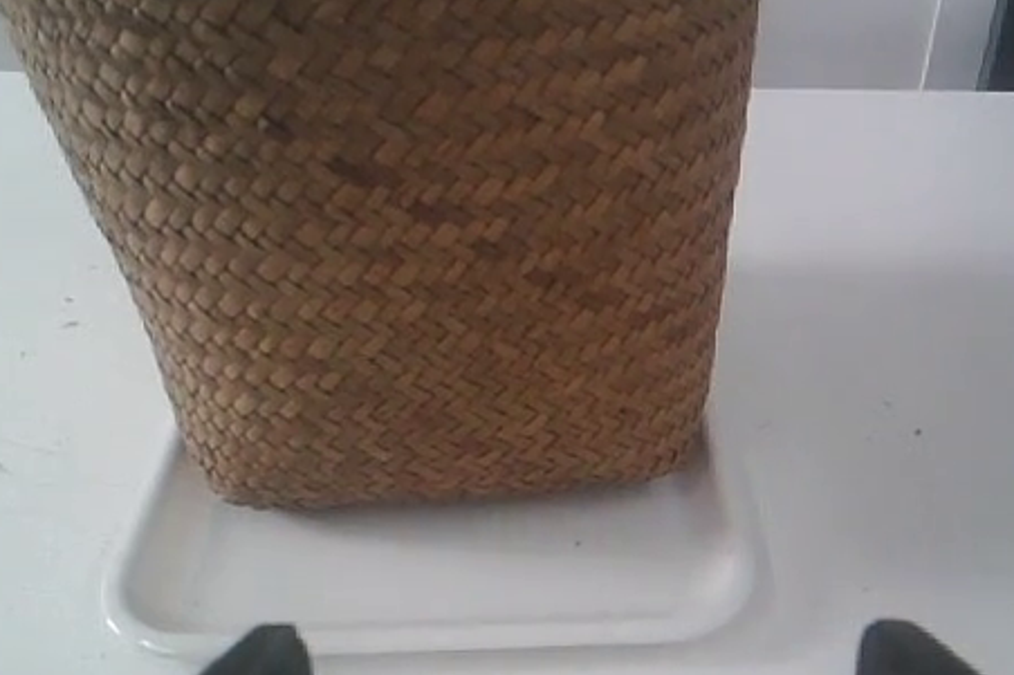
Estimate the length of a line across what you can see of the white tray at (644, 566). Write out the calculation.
Real size: about 20.4 cm
Edge pixels: (119, 550), (754, 542)
Size in pixels = sqrt((754 - 119)^2 + (550 - 542)^2) = 635 px
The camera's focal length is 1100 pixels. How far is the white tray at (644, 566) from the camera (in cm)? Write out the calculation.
Depth = focal length * real size / size in pixels = 1100 * 20.4 / 635 = 35.3 cm
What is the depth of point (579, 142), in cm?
27.4
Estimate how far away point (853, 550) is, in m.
0.363
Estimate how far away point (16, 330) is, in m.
0.462
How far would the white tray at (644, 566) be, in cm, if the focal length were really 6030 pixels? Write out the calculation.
Depth = focal length * real size / size in pixels = 6030 * 20.4 / 635 = 193.7 cm
